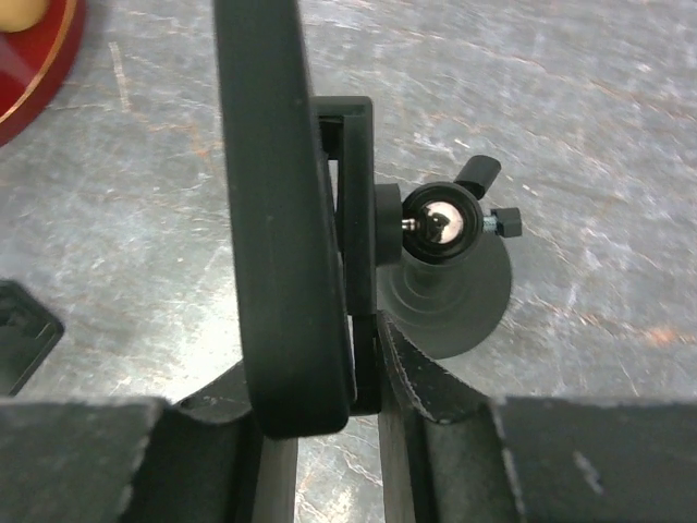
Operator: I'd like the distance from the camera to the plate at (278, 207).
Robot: 6.5 cm
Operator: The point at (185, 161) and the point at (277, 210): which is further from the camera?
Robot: the point at (185, 161)
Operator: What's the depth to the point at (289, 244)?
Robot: 6.5 cm
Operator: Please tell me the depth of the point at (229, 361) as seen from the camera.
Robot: 30.9 cm
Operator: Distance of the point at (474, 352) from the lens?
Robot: 29.5 cm
